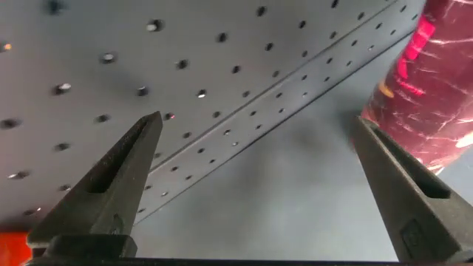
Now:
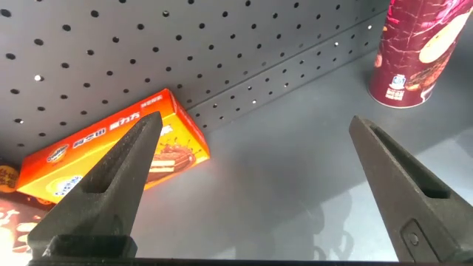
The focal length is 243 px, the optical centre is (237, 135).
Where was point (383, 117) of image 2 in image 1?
hidden
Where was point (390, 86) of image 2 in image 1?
hidden
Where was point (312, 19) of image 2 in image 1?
[257, 54]
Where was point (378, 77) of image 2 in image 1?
hidden
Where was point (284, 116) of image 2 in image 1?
[237, 195]
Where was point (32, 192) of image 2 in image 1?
out of view
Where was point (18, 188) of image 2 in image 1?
out of view
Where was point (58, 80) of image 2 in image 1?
out of view
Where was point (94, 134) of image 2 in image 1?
out of view
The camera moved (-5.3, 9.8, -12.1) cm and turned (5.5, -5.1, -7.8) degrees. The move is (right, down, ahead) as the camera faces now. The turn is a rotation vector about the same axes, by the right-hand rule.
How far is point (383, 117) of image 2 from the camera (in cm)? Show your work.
In image 1: hidden, so can't triangulate
Depth ≈ 28.8 cm
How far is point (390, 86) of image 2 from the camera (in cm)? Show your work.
In image 1: hidden, so can't triangulate
Depth ≈ 26.8 cm
